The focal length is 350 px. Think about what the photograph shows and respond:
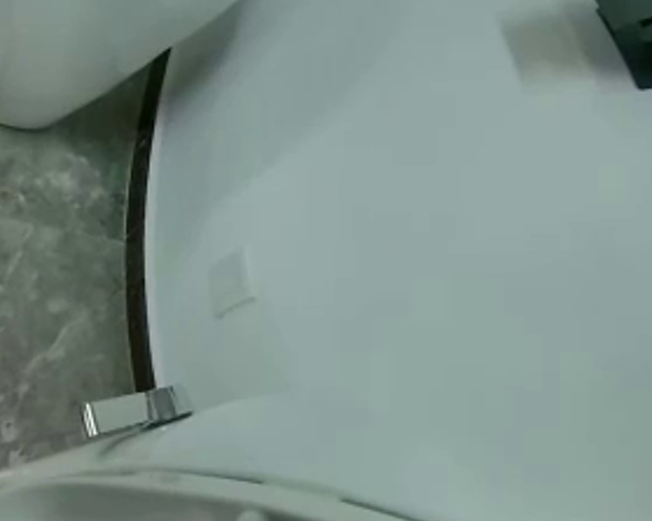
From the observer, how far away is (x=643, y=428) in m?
0.230

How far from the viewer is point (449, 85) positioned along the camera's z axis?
50.6 cm

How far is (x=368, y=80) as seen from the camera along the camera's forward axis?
0.596m

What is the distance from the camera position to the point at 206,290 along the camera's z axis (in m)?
0.678

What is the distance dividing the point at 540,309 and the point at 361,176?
1.038 feet

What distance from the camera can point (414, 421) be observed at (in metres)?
0.390

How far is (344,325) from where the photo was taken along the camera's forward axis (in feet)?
1.590

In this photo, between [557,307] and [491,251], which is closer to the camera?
[557,307]

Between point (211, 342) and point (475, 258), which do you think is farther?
point (211, 342)

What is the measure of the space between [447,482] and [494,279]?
0.254m

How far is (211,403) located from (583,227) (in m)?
0.622

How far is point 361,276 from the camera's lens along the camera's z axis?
490 millimetres

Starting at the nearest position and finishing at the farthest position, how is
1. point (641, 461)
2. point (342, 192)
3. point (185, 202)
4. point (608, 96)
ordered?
1. point (641, 461)
2. point (608, 96)
3. point (342, 192)
4. point (185, 202)

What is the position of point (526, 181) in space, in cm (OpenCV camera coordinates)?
(22.7, -11.1, 39.6)

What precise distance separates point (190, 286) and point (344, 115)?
395 millimetres

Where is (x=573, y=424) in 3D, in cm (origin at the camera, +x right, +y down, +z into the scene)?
(25.1, 16.2, 27.8)

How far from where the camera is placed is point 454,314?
0.398 meters

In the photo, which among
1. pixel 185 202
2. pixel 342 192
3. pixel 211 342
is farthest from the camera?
pixel 185 202

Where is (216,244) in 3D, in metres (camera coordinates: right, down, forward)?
(-0.193, -0.033, 0.693)

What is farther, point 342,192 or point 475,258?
point 342,192

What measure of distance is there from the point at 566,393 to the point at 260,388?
440 mm

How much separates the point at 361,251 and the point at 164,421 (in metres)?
0.339

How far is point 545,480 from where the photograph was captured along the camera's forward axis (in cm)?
27.6
